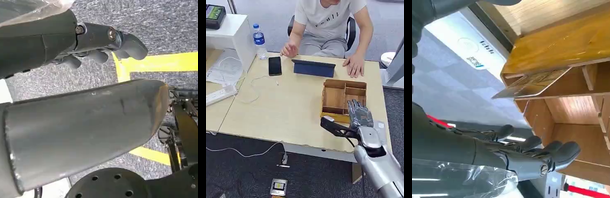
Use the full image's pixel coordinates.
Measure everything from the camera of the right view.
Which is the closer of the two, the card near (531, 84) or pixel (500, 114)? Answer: the card near (531, 84)
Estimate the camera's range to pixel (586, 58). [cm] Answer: 14 centimeters
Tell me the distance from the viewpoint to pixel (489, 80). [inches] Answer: 88 inches
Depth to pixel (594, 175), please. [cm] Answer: 22 centimeters
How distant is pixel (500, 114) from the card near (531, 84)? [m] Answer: 3.23 meters
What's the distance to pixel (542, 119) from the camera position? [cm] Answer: 26 centimeters
